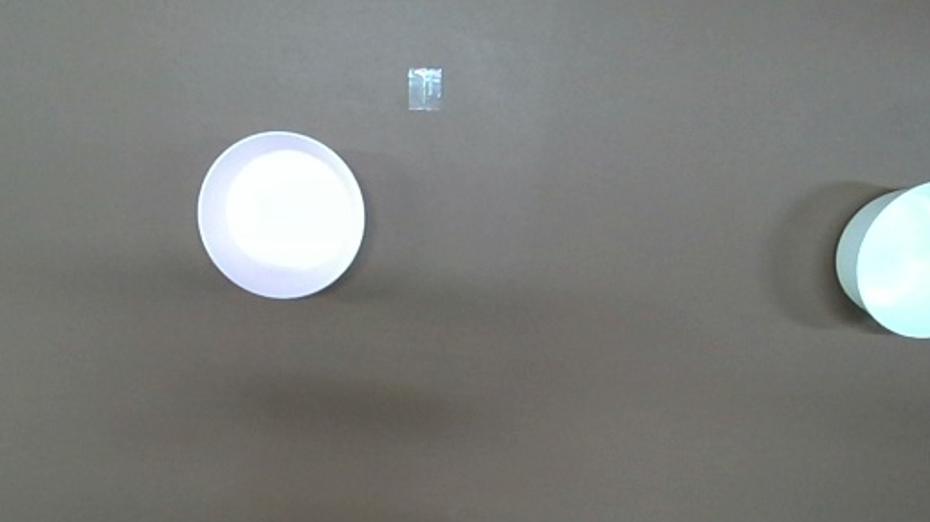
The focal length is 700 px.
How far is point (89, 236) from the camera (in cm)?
54.5
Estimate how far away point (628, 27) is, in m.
0.509
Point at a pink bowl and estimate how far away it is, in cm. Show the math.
Location: (282, 213)
Edge pixels: (221, 155), (342, 276)
Apparent size = √((342 − 221)² + (276 − 155)²) = 171 px
Physical size ≈ 12.5 cm
Depth = focal length × physical size ÷ apparent size = 700 × 12.5 ÷ 171 = 51.2 cm
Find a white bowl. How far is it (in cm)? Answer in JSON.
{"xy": [900, 260], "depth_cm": 52.6}
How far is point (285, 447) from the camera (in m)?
0.588
